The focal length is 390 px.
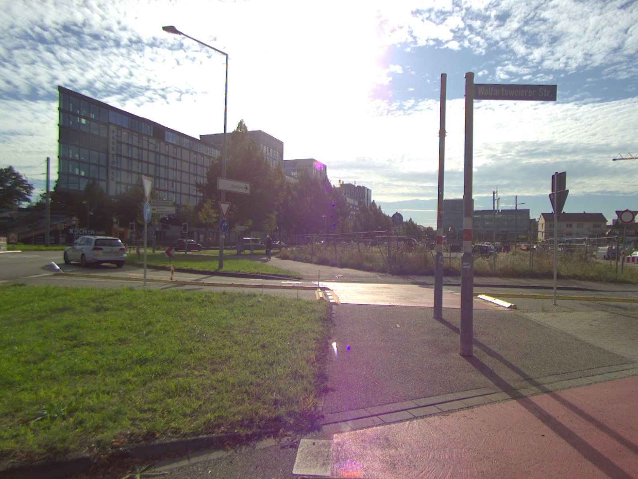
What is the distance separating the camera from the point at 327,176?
7544 cm

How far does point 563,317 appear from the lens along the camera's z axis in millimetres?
7367

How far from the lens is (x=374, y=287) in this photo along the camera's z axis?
12233 millimetres

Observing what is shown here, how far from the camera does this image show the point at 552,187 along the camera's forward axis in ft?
32.0

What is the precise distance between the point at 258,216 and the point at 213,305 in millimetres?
38361

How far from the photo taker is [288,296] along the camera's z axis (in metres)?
8.67

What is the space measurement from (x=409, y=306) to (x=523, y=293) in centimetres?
485

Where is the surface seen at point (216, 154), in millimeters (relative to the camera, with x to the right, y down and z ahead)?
(-11358, -9099, 44268)

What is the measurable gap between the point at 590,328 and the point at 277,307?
552cm

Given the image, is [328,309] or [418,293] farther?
[418,293]

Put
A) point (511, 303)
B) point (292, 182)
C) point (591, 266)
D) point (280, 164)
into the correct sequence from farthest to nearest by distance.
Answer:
1. point (292, 182)
2. point (280, 164)
3. point (591, 266)
4. point (511, 303)

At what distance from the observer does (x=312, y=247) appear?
96.6 ft

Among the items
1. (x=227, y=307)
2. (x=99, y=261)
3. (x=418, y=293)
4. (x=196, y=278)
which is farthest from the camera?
(x=99, y=261)

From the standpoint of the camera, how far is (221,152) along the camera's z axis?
149 feet

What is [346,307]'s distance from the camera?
26.6ft

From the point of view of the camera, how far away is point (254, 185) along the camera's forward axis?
45839mm

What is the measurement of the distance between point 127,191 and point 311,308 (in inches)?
3059

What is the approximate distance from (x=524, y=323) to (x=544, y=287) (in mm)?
7319

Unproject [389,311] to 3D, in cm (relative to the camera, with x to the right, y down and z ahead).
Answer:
(143, 139, 789)

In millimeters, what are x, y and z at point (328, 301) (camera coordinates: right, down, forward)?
(225, 1347, 8867)

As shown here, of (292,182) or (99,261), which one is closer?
(99,261)

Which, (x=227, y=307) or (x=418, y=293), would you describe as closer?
(x=227, y=307)

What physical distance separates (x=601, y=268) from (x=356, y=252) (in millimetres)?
11764
